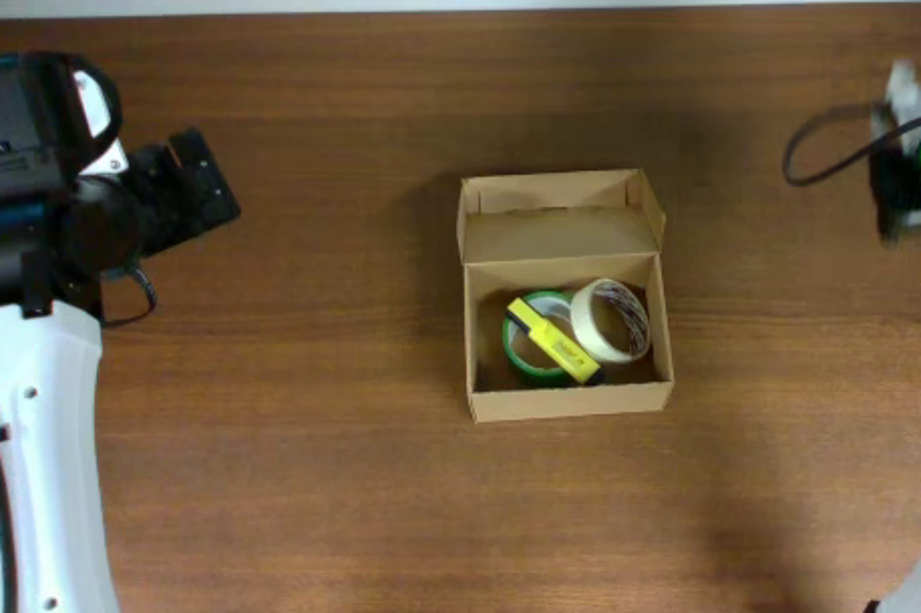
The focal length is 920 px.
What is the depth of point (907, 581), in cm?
66.3
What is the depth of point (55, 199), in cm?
44.6
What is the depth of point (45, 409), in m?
0.41
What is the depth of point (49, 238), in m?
0.43
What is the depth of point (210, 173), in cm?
62.8
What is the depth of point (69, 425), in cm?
42.6
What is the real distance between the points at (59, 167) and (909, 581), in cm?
61.0
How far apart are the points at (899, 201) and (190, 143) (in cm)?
52.1
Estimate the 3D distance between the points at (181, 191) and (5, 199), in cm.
16.9
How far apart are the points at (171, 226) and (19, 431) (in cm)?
23.1
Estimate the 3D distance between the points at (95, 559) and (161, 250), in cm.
24.8
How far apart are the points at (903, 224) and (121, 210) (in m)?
0.56
